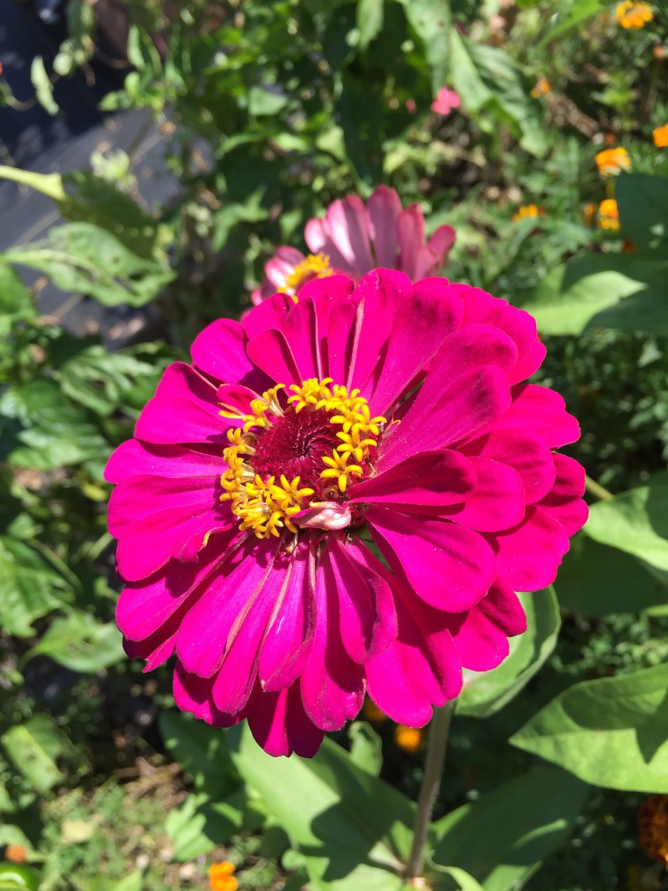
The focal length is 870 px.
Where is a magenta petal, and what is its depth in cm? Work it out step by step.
Pixel: (330, 667)
Edge pixels: (321, 566), (335, 729)
Span in pixels = √((335 - 321)² + (729 - 566)²) = 164 px
True span ≈ 2.7 cm
Distance from the camera = focal length · true span / span in pixels = 870 · 2.7 / 164 = 14.3 cm
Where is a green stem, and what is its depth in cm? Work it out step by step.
Pixel: (430, 785)
Edge pixels: (412, 878), (446, 703)
Span in pixels = √((446 - 412)² + (878 - 703)²) = 178 px
True span ≈ 3.9 cm
Distance from the camera = focal length · true span / span in pixels = 870 · 3.9 / 178 = 19.1 cm
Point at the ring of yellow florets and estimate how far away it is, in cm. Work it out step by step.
Pixel: (284, 492)
Edge pixels: (232, 511), (362, 397)
Span in pixels = √((362 - 232)² + (511 - 397)²) = 173 px
True span ≈ 3.3 cm
Distance from the camera = focal length · true span / span in pixels = 870 · 3.3 / 173 = 16.6 cm
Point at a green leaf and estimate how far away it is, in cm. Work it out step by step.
Pixel: (518, 660)
Edge pixels: (472, 715), (557, 601)
Span in pixels = √((557 - 472)² + (715 - 601)²) = 142 px
True span ≈ 3.0 cm
Distance from the camera = focal length · true span / span in pixels = 870 · 3.0 / 142 = 18.4 cm
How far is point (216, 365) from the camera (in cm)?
17.8
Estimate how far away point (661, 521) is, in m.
0.195
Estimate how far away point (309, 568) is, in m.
0.163
